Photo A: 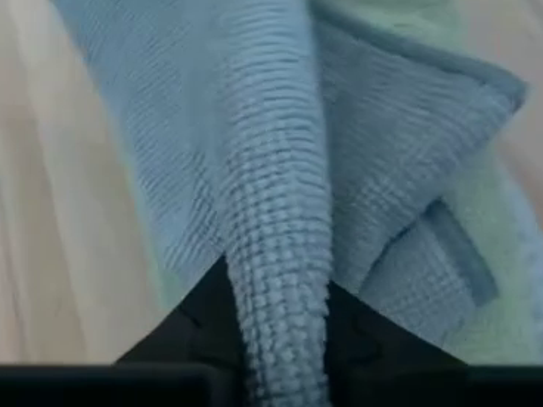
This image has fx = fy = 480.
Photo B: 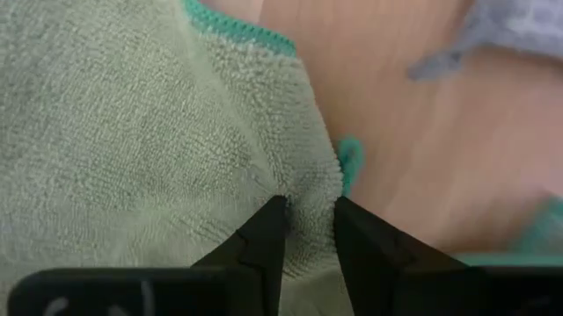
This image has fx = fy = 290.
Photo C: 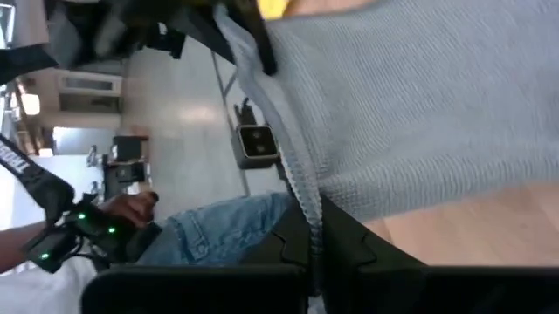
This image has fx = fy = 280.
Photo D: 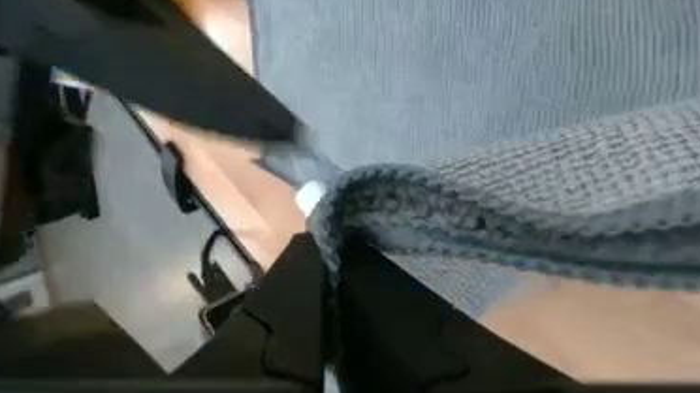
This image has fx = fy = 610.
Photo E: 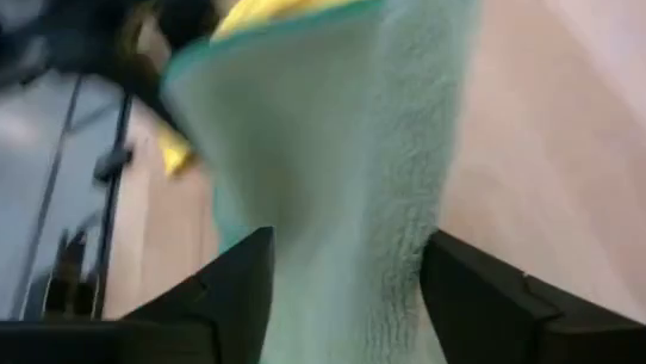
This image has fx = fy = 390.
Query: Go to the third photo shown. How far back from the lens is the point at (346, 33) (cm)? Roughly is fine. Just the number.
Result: 18
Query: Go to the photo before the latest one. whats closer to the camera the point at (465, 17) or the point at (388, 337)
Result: point at (388, 337)
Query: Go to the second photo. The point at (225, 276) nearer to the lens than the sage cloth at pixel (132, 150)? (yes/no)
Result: yes
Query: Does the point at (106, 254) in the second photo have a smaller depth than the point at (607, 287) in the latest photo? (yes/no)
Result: yes
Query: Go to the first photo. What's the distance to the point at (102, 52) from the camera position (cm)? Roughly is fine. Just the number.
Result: 17
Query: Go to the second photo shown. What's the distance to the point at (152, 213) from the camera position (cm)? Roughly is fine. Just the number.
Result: 11
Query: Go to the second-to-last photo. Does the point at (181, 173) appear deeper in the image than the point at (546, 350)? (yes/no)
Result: yes
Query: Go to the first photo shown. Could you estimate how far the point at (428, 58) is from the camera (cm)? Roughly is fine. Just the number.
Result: 15
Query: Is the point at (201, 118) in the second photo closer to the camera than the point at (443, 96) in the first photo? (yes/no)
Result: yes
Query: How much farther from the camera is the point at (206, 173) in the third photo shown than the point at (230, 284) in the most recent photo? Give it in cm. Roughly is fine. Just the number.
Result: 281
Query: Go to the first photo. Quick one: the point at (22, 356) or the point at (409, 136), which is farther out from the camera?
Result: point at (22, 356)
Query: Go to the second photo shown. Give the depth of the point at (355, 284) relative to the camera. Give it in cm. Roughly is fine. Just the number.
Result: 8
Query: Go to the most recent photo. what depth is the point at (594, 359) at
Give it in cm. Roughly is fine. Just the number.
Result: 5
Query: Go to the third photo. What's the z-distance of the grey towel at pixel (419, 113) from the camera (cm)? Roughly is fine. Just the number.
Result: 15
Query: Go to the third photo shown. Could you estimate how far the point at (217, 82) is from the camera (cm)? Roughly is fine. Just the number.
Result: 256
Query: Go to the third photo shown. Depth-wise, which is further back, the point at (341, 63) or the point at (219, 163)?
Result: point at (219, 163)
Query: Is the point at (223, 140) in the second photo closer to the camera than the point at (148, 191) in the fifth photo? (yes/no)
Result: yes
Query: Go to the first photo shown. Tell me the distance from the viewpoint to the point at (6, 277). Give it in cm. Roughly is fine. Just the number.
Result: 25
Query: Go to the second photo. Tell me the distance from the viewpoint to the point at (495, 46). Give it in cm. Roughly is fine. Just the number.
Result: 10
